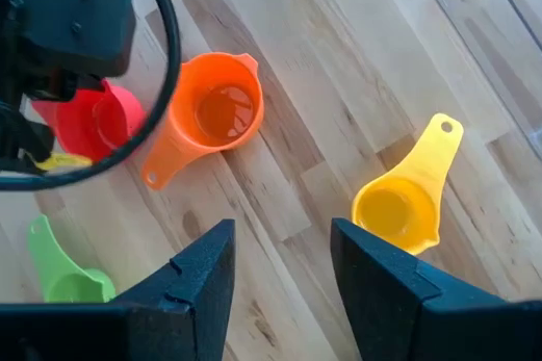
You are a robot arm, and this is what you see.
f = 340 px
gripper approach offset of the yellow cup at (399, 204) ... 8in
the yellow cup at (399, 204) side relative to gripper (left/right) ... Right
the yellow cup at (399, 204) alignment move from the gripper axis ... 5in to the right, then 3in down
